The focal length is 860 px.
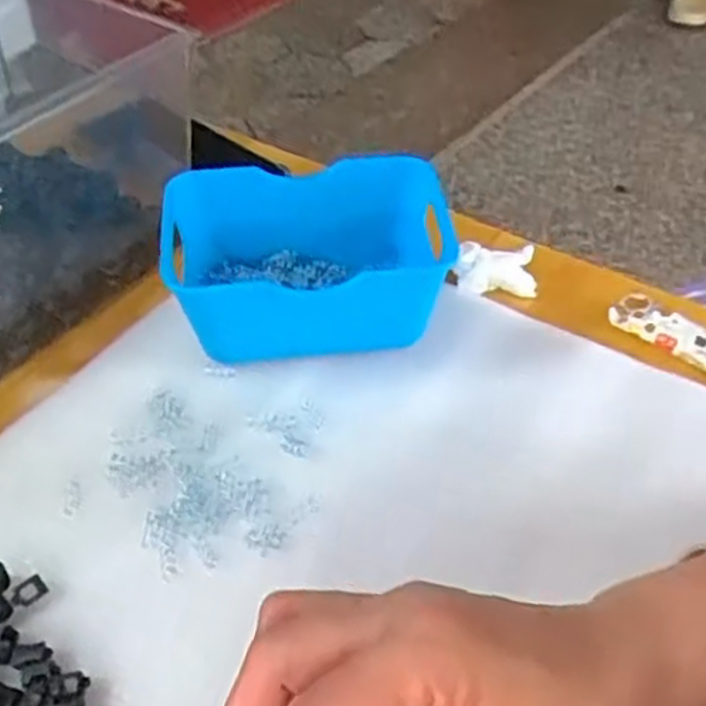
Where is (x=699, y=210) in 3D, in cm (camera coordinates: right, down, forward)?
(56.1, -23.1, 140.0)

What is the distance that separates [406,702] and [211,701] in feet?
0.447

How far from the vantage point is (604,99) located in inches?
63.65

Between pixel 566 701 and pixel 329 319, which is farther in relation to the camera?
pixel 329 319

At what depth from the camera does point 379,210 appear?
50.6 cm

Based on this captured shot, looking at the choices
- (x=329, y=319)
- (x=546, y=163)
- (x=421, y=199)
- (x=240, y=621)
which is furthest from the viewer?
(x=546, y=163)

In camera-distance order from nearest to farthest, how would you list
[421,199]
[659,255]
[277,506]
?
[277,506] → [421,199] → [659,255]

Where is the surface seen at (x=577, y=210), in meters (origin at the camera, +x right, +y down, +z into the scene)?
(0.360, -0.228, 1.385)

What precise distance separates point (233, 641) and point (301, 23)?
1.466 metres

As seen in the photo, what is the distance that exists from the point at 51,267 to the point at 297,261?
141mm

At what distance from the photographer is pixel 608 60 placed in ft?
5.436

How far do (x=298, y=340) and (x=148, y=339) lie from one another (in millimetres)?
90

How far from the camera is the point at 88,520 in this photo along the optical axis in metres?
0.405

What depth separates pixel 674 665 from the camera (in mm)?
260

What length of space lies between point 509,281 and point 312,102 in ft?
3.617

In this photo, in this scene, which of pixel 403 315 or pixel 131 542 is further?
pixel 403 315

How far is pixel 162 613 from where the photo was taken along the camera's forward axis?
1.222 feet

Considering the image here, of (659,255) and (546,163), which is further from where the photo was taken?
(546,163)

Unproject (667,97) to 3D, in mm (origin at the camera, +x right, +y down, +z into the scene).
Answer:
(596, -485, 1642)

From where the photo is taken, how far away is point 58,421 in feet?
1.479

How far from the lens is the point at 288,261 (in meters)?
0.513

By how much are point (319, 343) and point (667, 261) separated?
1.009 m

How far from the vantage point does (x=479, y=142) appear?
5.002 feet
